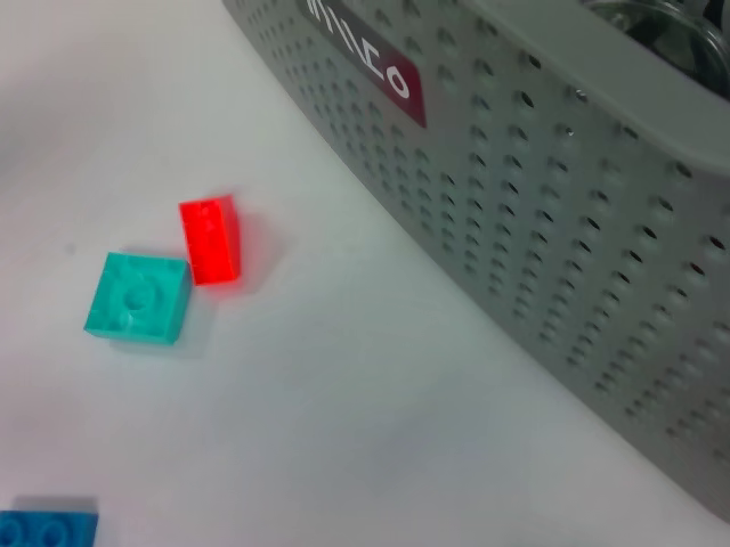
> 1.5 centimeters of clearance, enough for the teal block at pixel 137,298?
no
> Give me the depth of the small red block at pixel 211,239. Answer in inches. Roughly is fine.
Looks like 10 inches.
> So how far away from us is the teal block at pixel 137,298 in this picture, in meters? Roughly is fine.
0.25 meters, roughly.
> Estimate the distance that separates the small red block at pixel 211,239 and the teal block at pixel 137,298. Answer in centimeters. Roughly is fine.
My estimate is 3 centimeters.
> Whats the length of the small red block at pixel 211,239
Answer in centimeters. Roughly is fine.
Roughly 3 centimeters at its longest.
